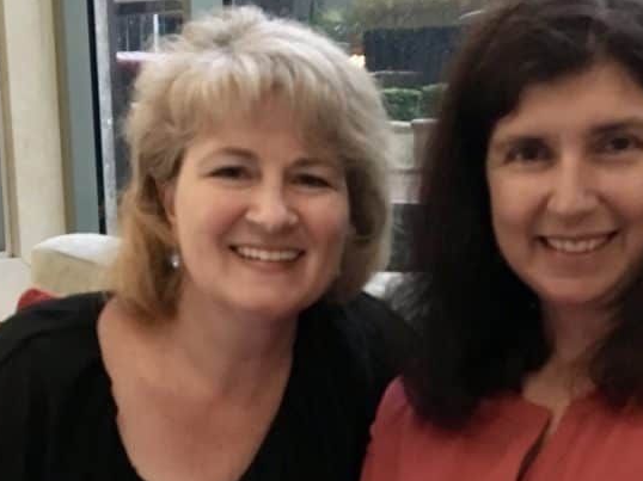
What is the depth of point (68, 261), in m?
1.963
